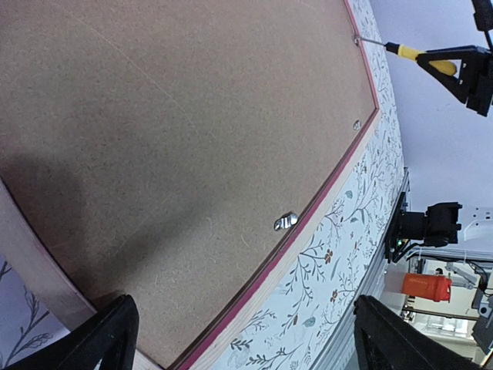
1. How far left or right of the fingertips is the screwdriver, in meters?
It comes to 0.246 metres to the right.
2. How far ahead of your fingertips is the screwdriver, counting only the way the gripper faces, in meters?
0.211 metres along the approach axis.
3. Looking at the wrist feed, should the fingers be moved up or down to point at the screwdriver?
Shift up.
